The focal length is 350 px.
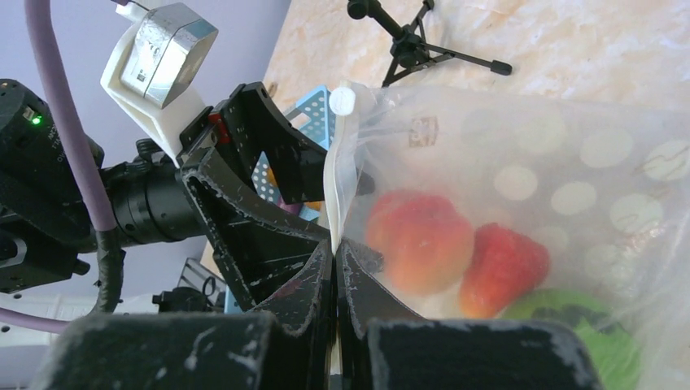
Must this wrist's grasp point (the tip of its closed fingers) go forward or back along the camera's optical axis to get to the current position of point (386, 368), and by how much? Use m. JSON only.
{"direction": "back", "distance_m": 0.118}

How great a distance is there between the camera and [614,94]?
30.4 cm

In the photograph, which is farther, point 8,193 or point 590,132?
point 590,132

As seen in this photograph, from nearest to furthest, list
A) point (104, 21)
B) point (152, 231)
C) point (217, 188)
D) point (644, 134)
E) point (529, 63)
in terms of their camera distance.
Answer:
1. point (217, 188)
2. point (152, 231)
3. point (644, 134)
4. point (529, 63)
5. point (104, 21)

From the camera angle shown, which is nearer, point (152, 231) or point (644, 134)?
point (152, 231)

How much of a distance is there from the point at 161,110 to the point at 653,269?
334 mm

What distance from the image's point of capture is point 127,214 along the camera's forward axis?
20.9cm

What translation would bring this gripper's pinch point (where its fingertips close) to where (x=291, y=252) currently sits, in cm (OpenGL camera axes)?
(-2.5, -0.9, -4.1)

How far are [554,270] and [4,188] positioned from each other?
346mm

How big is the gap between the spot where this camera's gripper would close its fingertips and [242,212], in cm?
5.0

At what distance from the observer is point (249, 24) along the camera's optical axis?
2.762 ft

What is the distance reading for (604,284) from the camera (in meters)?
0.26

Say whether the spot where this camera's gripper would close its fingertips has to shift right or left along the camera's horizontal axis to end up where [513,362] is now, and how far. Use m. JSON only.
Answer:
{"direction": "right", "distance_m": 0.019}

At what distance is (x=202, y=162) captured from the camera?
156 millimetres

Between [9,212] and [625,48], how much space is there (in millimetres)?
478

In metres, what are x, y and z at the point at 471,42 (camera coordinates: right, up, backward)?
(0.155, 0.191, -0.430)

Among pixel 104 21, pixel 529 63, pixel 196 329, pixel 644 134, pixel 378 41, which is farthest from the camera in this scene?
pixel 104 21

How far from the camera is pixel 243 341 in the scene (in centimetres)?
3.2

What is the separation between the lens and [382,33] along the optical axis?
0.56 metres

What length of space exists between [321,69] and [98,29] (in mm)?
423

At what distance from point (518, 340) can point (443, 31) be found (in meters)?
0.51

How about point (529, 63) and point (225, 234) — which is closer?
point (225, 234)

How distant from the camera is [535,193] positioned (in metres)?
0.29

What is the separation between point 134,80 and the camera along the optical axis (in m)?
0.16

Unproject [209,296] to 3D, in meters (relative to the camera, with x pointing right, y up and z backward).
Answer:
(-0.264, -0.192, -0.680)

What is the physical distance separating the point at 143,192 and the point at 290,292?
0.16 m

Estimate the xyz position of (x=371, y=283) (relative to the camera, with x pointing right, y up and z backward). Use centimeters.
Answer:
(0.7, -2.3, -9.7)
